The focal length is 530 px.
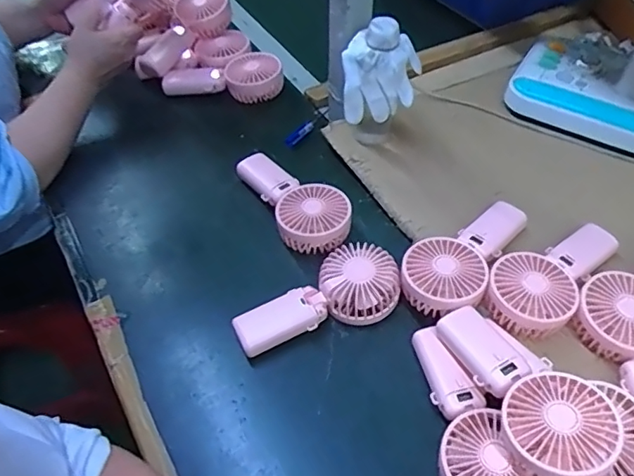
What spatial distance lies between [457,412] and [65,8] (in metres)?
0.807

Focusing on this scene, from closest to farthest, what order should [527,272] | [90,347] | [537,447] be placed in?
1. [537,447]
2. [527,272]
3. [90,347]

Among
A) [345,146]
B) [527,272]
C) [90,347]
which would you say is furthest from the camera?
[90,347]

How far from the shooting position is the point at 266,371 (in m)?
0.539

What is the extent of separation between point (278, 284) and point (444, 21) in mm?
825

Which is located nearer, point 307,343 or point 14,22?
point 307,343

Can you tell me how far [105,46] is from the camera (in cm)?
75.5

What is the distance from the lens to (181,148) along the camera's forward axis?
0.782m

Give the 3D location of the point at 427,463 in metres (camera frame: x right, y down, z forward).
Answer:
(0.099, 0.203, 0.469)

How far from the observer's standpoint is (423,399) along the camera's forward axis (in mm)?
503

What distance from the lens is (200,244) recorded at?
2.158 feet

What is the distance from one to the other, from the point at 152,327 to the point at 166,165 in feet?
0.897

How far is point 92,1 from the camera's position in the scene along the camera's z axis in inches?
31.56

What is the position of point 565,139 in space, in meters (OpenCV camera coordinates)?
(0.347, -0.138, 0.720)

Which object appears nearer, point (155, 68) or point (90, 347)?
point (155, 68)

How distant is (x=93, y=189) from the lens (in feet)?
2.301

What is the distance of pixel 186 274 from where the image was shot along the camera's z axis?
62.4 centimetres

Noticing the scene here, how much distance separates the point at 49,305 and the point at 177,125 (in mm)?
423

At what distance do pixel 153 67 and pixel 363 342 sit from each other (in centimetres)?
56.2

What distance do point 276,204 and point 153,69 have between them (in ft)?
1.178

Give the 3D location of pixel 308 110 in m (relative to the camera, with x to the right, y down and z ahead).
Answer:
(-0.012, -0.188, 0.776)

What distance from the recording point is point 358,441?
1.615 ft

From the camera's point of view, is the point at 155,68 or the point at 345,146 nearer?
the point at 345,146
